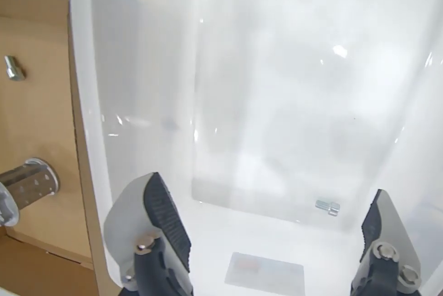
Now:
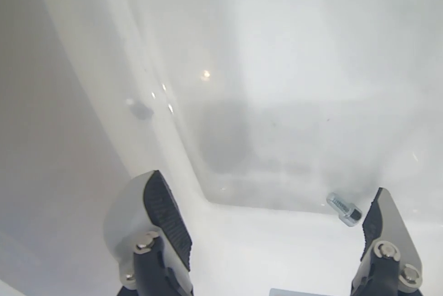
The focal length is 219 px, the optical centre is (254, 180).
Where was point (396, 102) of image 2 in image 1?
[308, 158]
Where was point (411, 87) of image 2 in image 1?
[315, 152]
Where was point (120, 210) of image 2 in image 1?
on the gripper
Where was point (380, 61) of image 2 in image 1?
[302, 137]
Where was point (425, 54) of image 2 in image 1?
[322, 138]
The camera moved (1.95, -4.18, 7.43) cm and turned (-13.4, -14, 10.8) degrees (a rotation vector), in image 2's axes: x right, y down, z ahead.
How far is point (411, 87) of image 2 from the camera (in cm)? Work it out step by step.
In image 1: (315, 152)
Lens distortion: too large to triangulate
Estimated depth ≈ 10.0 cm
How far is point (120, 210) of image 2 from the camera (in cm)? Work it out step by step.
In image 1: it moves with the camera, so can't triangulate
Estimated depth ≈ 9.5 cm
